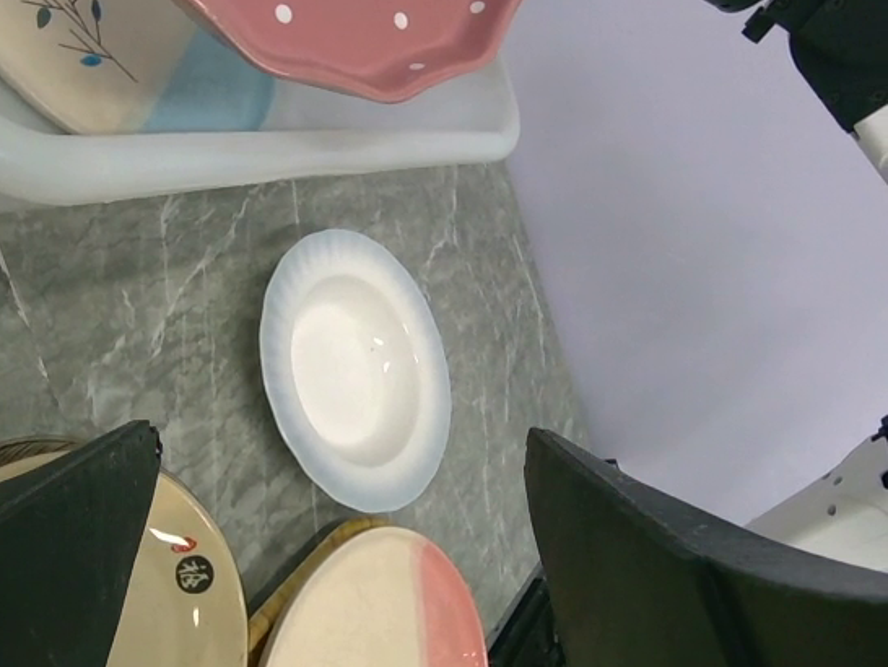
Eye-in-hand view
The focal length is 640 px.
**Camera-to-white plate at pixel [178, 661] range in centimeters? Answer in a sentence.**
That's 28cm.

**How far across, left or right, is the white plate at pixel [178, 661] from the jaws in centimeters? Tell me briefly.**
8cm left, more or less.

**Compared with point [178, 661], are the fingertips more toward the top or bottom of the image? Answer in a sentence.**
The fingertips are closer to the top edge than point [178, 661].

